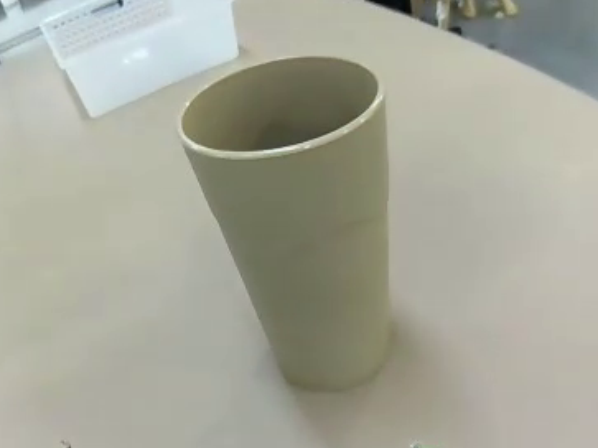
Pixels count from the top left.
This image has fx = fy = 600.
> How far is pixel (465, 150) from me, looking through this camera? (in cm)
About 46.9 cm
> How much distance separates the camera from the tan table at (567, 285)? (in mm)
About 342 mm
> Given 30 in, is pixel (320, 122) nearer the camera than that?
Yes
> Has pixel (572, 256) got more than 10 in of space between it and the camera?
Yes
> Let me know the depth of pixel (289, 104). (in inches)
About 11.0 in
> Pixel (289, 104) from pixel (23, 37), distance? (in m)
About 3.984 m
